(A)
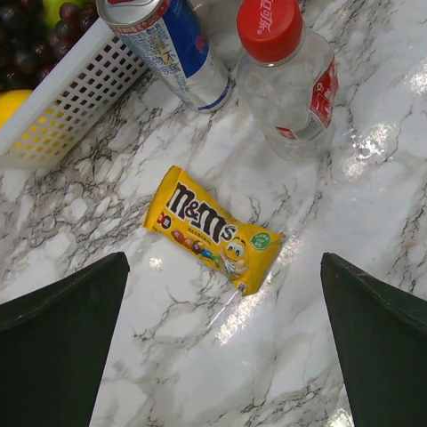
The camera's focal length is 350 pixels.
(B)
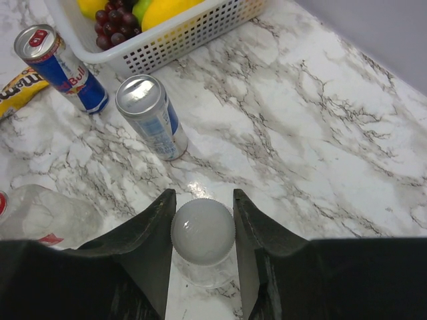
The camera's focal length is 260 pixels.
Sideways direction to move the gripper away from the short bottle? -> right
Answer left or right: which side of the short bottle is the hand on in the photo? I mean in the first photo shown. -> left
